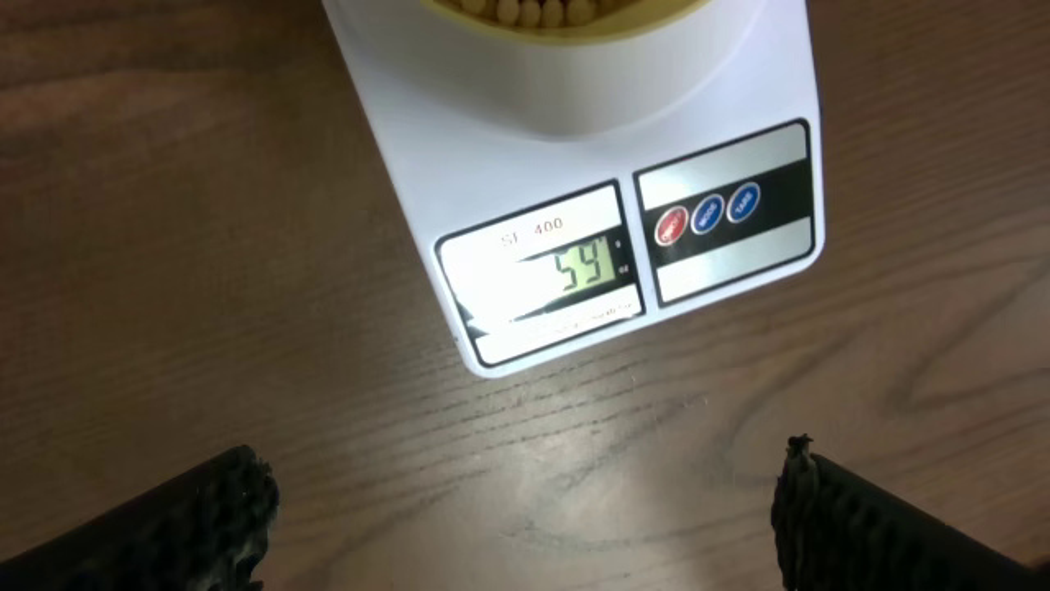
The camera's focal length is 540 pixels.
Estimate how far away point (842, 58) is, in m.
0.208
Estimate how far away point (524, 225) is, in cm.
18.6
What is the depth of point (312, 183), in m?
0.193
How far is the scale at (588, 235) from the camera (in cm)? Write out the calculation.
True size ≈ 15.5 cm
Edges: (396, 189), (820, 171)
Size in pixels = √((820 - 396)² + (189 - 171)²) = 424 px
Distance from the camera = focal length × true size / size in pixels = 540 × 15.5 / 424 = 19.7 cm
